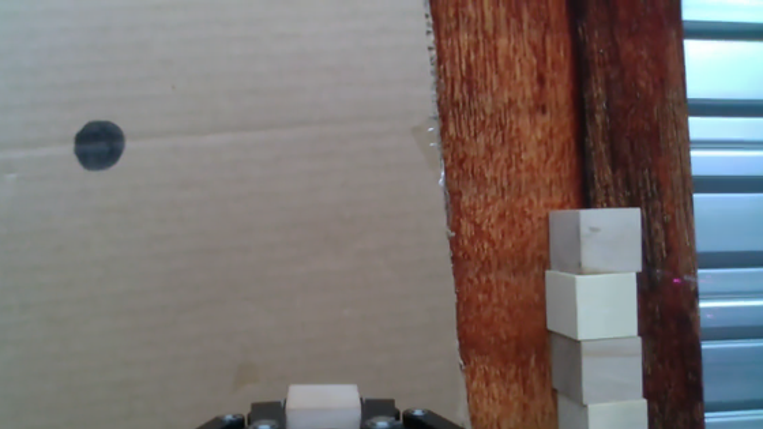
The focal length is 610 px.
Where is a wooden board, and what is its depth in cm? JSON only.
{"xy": [627, 32], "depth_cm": 31.0}
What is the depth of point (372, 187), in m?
0.290
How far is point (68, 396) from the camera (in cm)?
27.4
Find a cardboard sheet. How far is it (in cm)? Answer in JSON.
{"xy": [126, 294], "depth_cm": 27.6}
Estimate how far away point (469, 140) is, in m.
0.302
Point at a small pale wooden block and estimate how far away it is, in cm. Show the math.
Pixel: (592, 301)
Edges: (591, 275), (591, 338)
Apparent size = 338 - 275 = 63 px
Actual size ≈ 2.9 cm
Depth = focal length * actual size / apparent size = 610 * 2.9 / 63 = 28.1 cm
